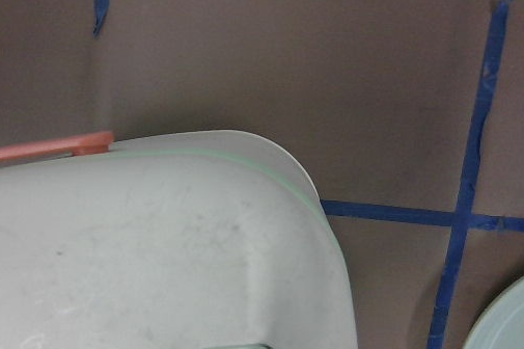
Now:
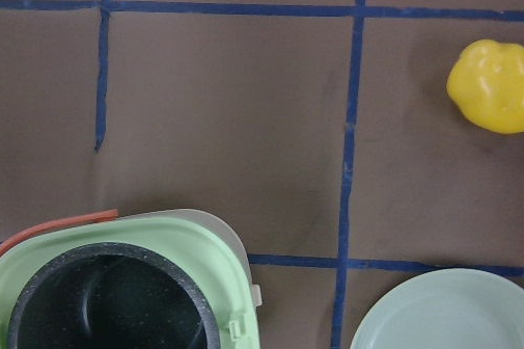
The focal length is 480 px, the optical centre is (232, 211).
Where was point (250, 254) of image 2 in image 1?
[323, 201]
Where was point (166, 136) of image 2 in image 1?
[202, 13]
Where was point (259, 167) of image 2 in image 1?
[347, 67]
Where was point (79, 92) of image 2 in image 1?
out of view
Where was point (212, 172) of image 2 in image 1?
[271, 73]
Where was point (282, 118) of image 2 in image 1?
out of view
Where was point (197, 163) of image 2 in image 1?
[249, 58]
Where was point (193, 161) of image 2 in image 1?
[243, 54]
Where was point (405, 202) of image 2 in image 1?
out of view
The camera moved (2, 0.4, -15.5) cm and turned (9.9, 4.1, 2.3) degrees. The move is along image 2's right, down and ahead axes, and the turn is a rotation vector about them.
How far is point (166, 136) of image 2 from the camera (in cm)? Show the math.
Match in image 1: (202, 13)
Lens distortion: small
Without the rotation = (202, 13) rotated by (-9.9, -4.1, -2.3) degrees = (164, 105)
Parallax in y = 105 - 136 = -31 px
Pixels from centre = 105 - 211 = -106 px
Depth = (focal length * move down - pixels from centre * move ahead) / parallax = (480 * 0.4 - (-106) * (-15.5)) / (-31) = (192 - 1643) / (-31) = -1451 / (-31) = 46.8 cm
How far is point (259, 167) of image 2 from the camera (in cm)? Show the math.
Match in image 1: (347, 67)
Lens distortion: small
Without the rotation = (347, 67) rotated by (-9.9, -4.1, -2.3) degrees = (304, 152)
Parallax in x = 304 - 259 = 45 px
Pixels from centre = 304 - 232 = 72 px
Depth = (focal length * move right - pixels from centre * move ahead) / parallax = (480 * 2 - 72 * (-15.5)) / 45 = (960 - (-1116)) / 45 = 2076 / 45 = 46.1 cm
